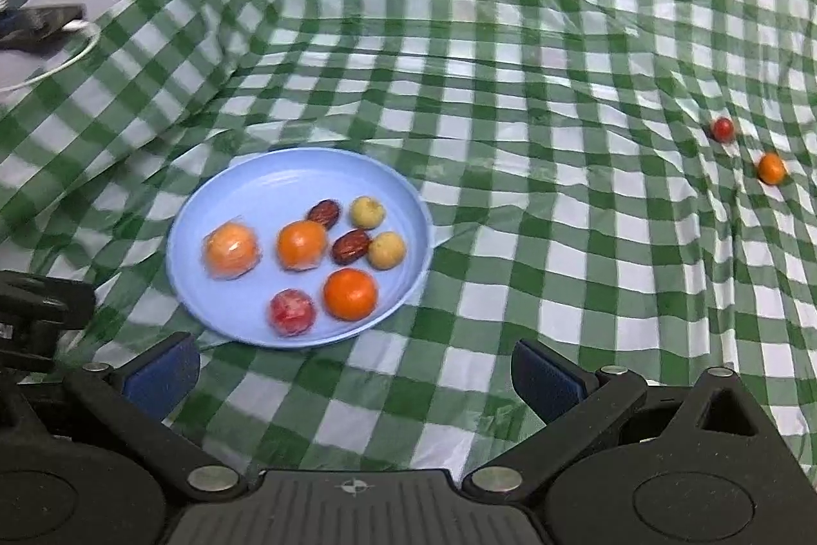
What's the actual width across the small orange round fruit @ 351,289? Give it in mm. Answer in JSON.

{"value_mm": 37}

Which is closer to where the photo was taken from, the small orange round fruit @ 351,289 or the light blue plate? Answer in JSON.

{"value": "small orange round fruit"}

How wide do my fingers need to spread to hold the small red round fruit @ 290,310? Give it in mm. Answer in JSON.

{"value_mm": 32}

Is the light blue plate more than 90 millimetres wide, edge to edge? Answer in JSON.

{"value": true}

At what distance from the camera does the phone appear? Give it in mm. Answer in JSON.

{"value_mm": 352}

